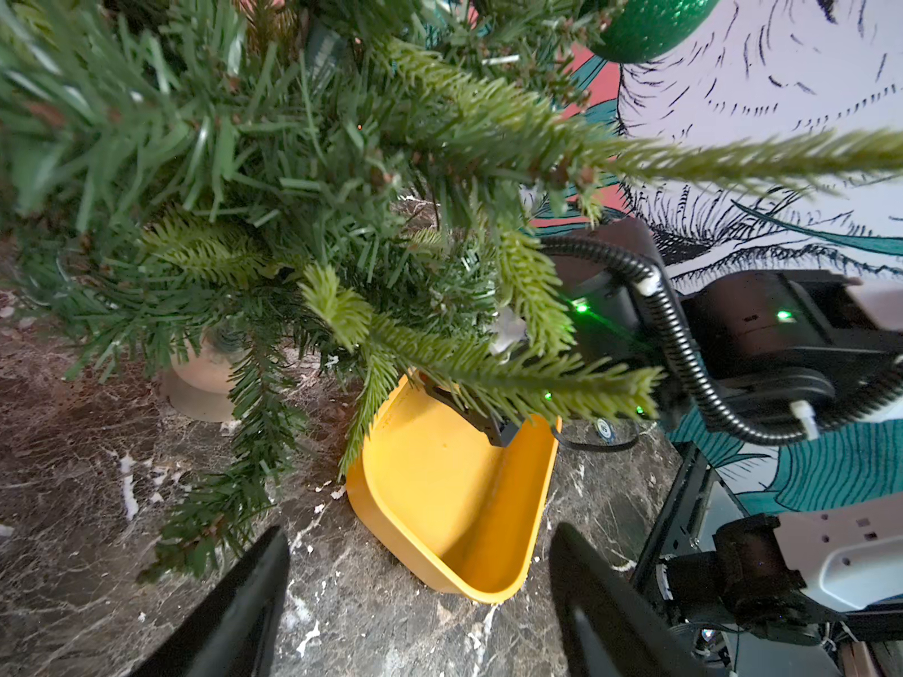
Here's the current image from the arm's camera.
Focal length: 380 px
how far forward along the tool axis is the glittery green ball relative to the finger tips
12.0 cm
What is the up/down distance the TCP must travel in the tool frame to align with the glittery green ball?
12.0 cm up
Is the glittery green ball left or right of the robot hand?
right
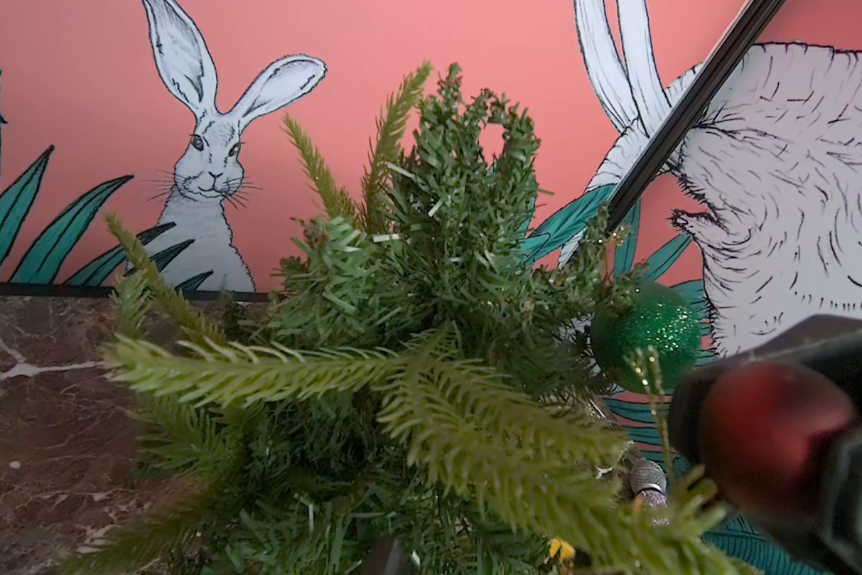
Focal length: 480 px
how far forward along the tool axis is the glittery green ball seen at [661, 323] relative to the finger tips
14.5 cm
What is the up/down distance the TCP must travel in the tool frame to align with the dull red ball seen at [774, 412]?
3.4 cm up
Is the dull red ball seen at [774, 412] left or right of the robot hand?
right
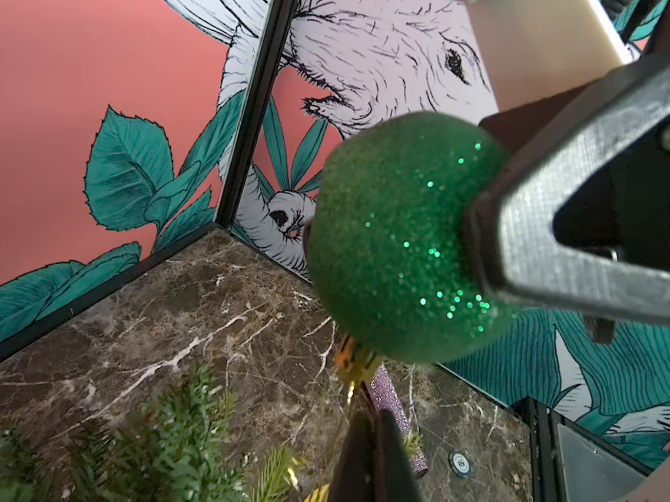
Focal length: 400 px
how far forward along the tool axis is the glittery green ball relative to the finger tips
0.9 cm
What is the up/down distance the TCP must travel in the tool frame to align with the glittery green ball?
5.9 cm up
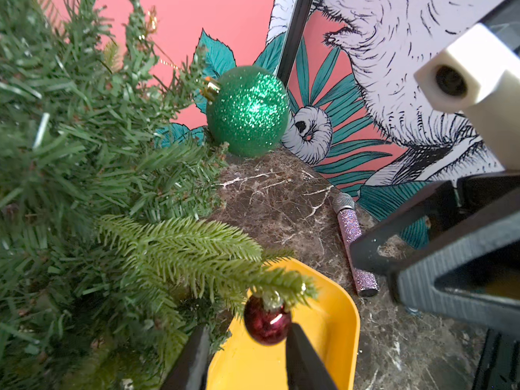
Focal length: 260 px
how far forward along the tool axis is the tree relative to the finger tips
5.8 cm
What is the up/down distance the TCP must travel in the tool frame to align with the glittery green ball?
5.8 cm up
